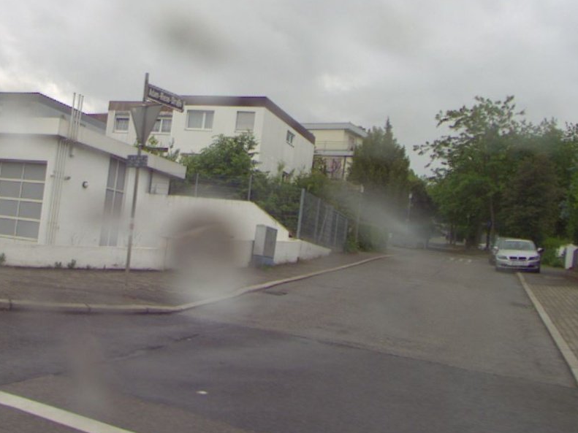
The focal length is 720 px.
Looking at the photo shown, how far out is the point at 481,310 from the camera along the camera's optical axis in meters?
17.0

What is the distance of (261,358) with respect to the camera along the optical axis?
8.55 meters

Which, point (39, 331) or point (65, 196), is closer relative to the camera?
point (39, 331)

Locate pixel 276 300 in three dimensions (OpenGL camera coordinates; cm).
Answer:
(-27, -155, -1412)

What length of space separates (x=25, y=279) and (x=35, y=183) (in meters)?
10.7

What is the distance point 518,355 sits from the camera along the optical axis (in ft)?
37.1

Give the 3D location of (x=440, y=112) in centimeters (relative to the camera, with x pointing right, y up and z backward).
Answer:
(1250, 857, -6589)

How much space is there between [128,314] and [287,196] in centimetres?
2427

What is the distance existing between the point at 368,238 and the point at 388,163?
666 centimetres

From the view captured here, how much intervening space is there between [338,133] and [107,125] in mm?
33533

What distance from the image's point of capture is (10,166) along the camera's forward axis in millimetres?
22782

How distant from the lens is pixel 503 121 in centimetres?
6198

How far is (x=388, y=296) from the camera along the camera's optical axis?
17.6 meters

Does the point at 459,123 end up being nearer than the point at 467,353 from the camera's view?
No

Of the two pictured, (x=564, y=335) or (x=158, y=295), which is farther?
(x=564, y=335)

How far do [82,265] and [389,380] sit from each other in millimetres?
8734

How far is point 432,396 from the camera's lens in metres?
7.87

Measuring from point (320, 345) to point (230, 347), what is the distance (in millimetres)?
1493

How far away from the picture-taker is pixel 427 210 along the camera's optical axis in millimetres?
75963

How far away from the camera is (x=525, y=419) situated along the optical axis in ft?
24.5

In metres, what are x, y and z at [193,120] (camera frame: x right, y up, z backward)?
(-6.18, 5.93, -46.17)

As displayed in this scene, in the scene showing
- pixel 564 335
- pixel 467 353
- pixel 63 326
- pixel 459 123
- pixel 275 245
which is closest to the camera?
pixel 63 326

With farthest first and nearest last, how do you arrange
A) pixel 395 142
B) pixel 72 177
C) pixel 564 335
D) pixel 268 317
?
pixel 395 142 → pixel 72 177 → pixel 564 335 → pixel 268 317
